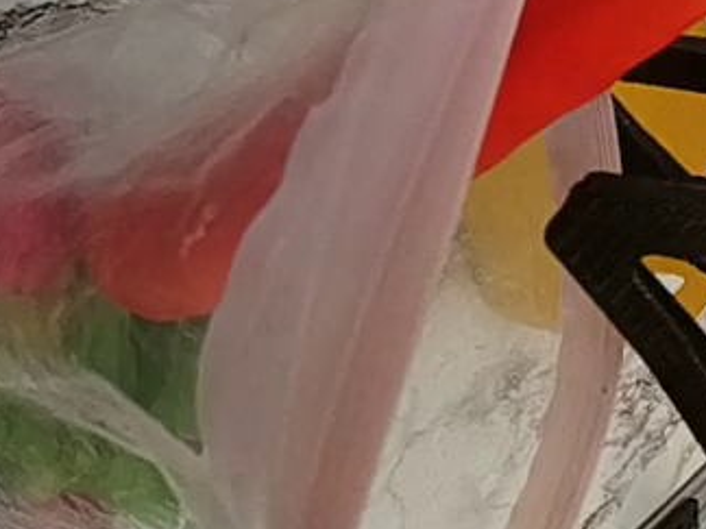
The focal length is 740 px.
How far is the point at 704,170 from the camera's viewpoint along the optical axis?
0.51 m

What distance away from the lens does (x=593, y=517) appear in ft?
1.93

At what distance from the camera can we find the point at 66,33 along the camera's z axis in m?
0.31

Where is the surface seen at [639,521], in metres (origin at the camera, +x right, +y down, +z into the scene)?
(0.270, 0.247, 0.637)

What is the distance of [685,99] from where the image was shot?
506 millimetres

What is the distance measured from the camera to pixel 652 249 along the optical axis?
11.0cm

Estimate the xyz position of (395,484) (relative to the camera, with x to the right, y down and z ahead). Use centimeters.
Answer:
(2.7, 13.7, 44.5)

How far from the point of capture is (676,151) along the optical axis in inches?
20.63

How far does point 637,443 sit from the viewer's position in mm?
626

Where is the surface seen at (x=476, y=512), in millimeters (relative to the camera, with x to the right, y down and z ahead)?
(86, 175, 493)

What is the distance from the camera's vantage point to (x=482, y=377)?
49.4 cm

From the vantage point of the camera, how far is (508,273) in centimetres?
46.4
